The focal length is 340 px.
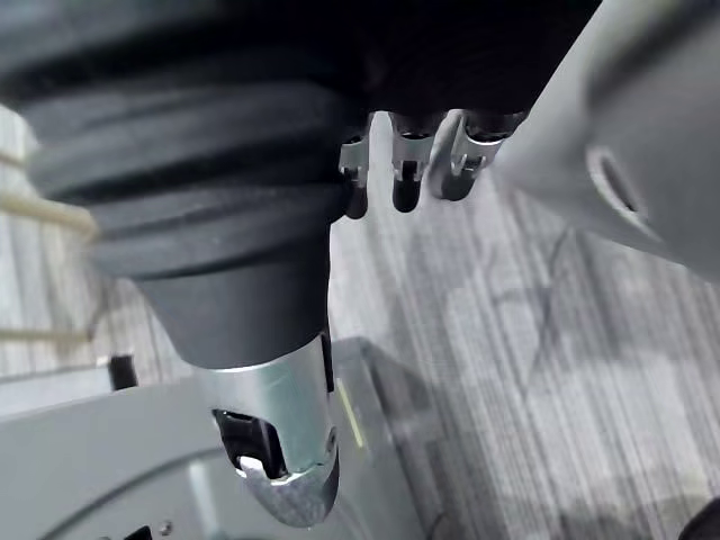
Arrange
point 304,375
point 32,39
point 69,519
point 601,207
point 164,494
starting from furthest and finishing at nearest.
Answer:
point 601,207, point 164,494, point 69,519, point 304,375, point 32,39

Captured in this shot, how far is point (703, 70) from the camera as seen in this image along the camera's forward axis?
0.403 feet

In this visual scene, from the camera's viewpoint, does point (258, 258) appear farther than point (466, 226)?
No

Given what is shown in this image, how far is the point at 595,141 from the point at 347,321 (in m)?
0.451

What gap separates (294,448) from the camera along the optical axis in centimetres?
6.5

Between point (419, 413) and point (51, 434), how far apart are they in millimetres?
489

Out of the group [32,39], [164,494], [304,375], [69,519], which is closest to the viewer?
[32,39]

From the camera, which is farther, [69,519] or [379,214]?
[379,214]

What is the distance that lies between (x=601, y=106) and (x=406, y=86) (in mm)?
168

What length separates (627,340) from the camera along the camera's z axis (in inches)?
18.94

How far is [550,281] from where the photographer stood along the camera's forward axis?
510mm

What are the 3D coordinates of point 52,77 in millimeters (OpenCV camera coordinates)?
(-36, -24, 39)

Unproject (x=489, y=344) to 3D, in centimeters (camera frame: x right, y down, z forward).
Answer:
(21.5, 9.7, 52.9)

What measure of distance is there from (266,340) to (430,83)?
0.205 ft

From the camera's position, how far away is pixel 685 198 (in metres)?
0.170

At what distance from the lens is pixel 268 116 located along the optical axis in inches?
1.80

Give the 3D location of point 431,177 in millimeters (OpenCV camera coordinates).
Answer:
(133, -176, 568)

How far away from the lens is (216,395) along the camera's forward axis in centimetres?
6.1

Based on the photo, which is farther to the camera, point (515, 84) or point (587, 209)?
point (587, 209)

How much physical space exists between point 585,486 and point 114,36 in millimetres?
664

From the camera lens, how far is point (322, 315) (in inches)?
2.56

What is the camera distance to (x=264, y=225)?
0.050 m

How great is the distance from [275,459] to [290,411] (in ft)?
0.035
